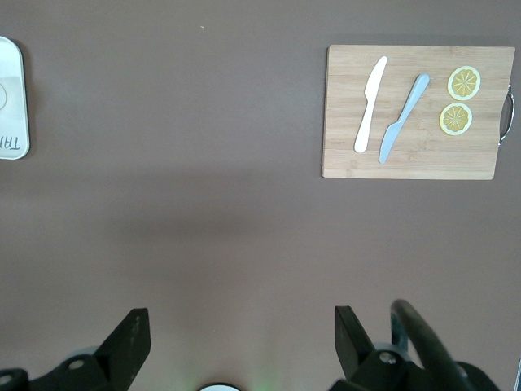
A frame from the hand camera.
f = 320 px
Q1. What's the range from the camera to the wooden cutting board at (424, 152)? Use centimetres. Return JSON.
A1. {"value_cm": 59}

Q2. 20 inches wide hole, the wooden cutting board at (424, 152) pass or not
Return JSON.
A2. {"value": true}

